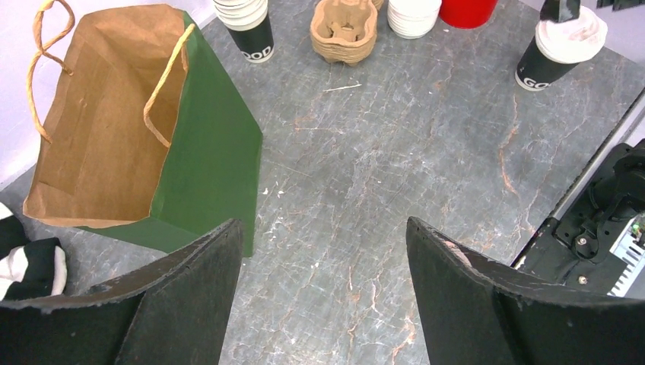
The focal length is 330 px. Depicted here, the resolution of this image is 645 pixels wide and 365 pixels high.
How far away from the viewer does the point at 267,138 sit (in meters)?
0.568

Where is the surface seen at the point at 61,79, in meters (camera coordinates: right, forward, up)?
(-0.249, 0.304, 0.097)

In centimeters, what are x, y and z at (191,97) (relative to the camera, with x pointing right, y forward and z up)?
(-12.5, 30.1, 7.9)

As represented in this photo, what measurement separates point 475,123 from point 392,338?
367mm

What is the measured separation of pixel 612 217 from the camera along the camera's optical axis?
46.7 cm

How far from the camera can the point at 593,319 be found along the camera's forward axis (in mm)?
45

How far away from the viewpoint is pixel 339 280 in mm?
483

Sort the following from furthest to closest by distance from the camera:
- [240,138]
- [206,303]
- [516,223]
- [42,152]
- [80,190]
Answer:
[516,223] → [240,138] → [80,190] → [42,152] → [206,303]

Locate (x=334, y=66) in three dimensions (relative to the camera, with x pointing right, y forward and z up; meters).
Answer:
(0.012, 0.608, 0.217)

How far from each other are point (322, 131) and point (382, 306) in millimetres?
295

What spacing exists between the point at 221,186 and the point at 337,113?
26.8cm

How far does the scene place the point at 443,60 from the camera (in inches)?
23.51

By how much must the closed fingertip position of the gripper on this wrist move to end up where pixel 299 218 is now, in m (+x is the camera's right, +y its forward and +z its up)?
(-0.043, 0.369, -0.037)

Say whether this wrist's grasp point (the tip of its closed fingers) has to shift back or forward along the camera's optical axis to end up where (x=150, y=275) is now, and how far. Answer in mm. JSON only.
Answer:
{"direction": "back", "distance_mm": 65}

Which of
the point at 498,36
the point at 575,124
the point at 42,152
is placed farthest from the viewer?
the point at 498,36

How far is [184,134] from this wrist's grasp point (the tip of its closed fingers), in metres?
0.201

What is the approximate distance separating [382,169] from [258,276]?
10.08 inches

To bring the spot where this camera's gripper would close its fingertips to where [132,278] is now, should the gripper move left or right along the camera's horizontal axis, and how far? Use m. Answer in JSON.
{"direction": "left", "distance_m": 0.047}

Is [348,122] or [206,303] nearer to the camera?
[206,303]

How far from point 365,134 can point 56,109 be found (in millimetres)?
407

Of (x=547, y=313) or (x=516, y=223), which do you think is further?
(x=516, y=223)

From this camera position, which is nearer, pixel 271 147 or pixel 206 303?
pixel 206 303

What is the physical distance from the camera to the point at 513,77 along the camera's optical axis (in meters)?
0.577

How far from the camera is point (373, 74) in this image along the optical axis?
59.7 centimetres

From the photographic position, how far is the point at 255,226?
51.8 centimetres

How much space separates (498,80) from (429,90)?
124mm

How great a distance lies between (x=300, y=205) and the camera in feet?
1.722
